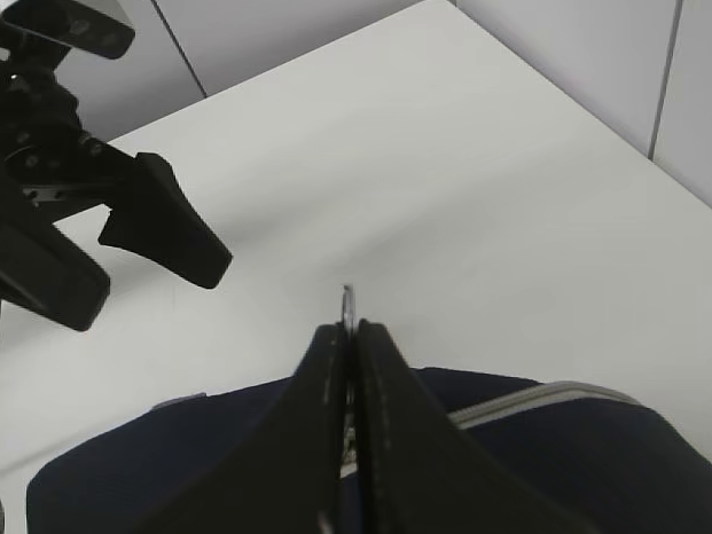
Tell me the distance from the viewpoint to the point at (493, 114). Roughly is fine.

about 58 centimeters

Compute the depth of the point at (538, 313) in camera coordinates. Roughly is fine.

about 42 centimeters

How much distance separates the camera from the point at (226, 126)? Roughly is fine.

about 70 centimeters

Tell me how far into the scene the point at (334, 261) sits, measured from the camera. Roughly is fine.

about 51 centimeters

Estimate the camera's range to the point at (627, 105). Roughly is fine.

about 49 centimeters

